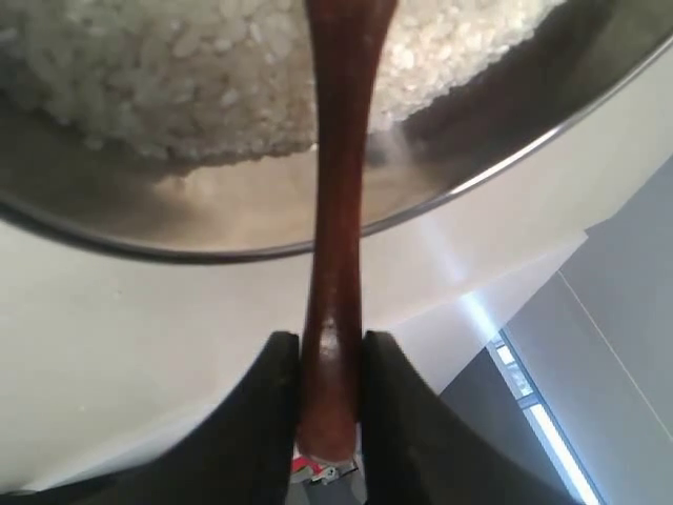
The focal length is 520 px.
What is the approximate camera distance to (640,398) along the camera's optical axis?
1.31 meters

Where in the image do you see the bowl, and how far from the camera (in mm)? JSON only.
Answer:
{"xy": [221, 216], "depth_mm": 109}

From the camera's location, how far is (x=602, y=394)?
148.1 cm

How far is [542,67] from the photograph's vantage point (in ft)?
0.41

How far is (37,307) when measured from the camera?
8.68 inches

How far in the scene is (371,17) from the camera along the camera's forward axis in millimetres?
82

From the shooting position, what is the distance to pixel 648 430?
4.406ft

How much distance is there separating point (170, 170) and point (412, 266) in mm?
300

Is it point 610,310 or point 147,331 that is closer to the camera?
point 147,331

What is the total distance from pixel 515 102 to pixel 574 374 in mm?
1666

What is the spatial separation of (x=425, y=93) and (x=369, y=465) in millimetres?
86

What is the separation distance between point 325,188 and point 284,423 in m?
0.04

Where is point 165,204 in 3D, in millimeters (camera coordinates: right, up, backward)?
(-33, 5, -101)

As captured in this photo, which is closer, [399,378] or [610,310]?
[399,378]

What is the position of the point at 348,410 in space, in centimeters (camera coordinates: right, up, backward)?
(0.3, -3.8, -10.8)

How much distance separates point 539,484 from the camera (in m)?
0.06

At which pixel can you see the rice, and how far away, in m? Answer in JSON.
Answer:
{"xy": [158, 74], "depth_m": 0.088}

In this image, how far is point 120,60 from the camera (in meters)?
0.08

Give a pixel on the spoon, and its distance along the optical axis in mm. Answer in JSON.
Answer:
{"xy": [339, 168], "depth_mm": 93}

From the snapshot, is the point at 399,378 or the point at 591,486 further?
the point at 591,486
